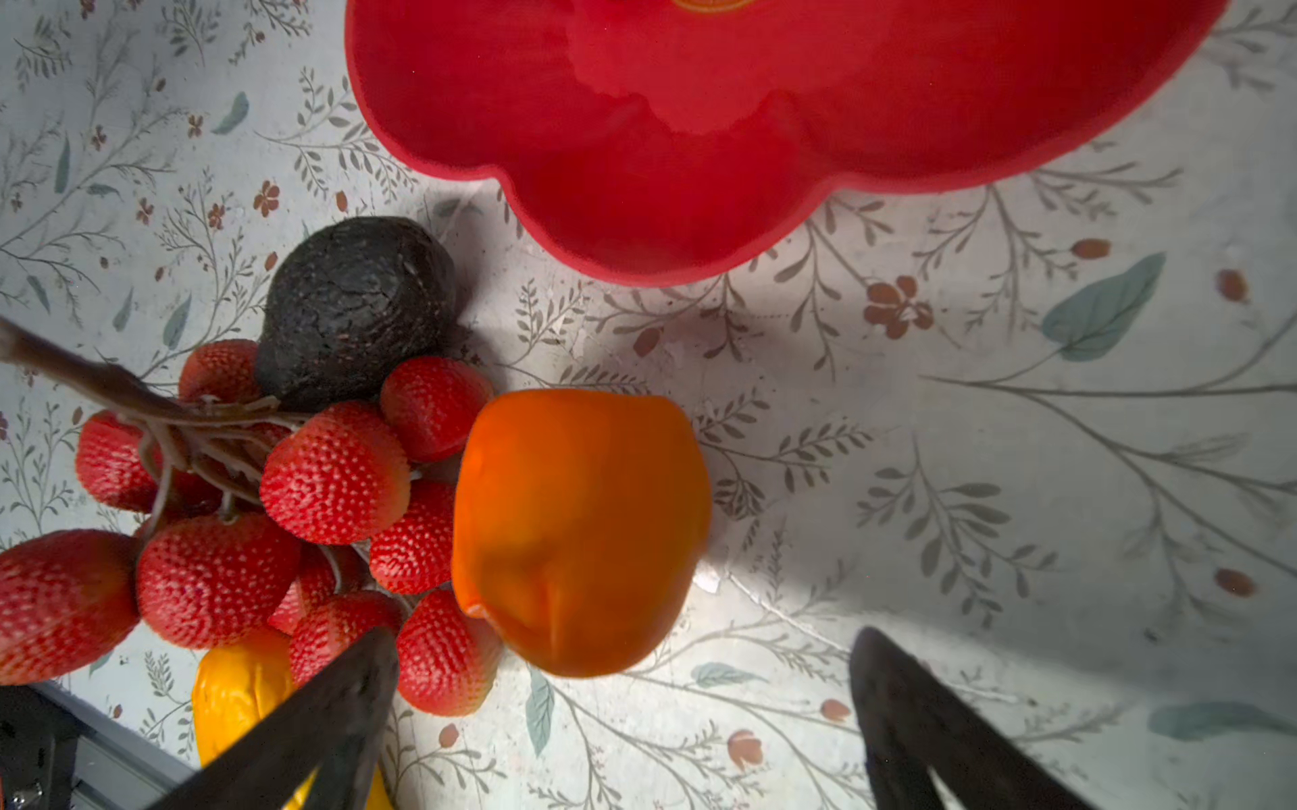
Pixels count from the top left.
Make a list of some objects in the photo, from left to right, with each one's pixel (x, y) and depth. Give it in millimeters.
yellow bell pepper: [237, 686]; 163 mm
red lychee bunch: [324, 530]; 127 mm
black avocado: [359, 298]; 144 mm
orange bell pepper: [582, 518]; 101 mm
red flower-shaped bowl: [639, 142]; 156 mm

